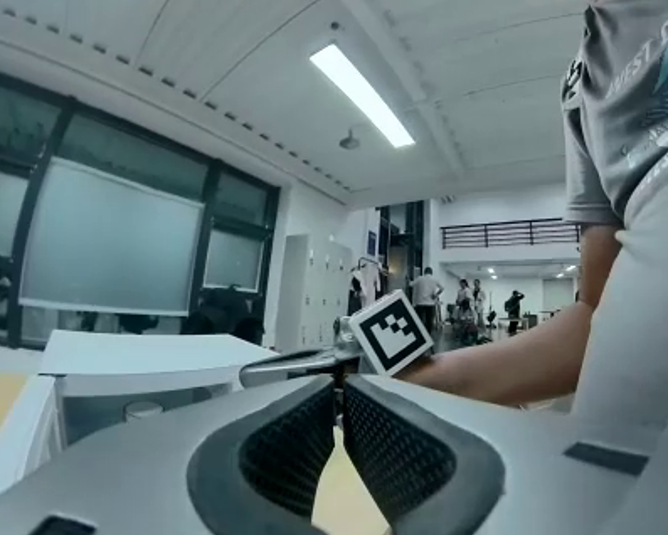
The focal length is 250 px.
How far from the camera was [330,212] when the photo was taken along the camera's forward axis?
397.0 cm

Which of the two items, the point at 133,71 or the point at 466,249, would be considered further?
the point at 466,249

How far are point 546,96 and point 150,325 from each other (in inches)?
174.23

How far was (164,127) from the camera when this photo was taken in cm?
210.2

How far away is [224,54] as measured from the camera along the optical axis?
157.9cm

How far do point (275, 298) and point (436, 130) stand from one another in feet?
8.725

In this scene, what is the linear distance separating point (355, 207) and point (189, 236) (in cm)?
259.8

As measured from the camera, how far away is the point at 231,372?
1.458 ft

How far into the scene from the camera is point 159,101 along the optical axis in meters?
1.842

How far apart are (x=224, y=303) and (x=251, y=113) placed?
2.111m

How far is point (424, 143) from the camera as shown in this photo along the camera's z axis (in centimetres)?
265.1

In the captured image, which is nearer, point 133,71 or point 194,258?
point 133,71

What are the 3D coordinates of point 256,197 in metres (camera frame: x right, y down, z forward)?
(-1.079, -0.964, 3.364)

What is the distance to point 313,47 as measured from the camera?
5.020ft

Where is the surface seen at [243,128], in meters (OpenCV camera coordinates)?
(-1.058, -1.594, 2.600)

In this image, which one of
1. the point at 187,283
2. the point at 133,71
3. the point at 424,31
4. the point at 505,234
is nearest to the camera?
the point at 424,31

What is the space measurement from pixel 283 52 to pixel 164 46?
40.22 inches

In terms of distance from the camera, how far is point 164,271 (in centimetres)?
244.9

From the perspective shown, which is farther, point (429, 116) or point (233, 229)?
point (233, 229)

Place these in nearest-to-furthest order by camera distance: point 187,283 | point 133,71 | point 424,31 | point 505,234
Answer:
1. point 424,31
2. point 133,71
3. point 187,283
4. point 505,234

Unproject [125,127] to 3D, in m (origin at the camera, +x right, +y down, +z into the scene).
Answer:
(-2.163, -1.413, 1.962)

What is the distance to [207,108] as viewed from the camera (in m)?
2.233

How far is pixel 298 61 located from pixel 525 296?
5.273 metres
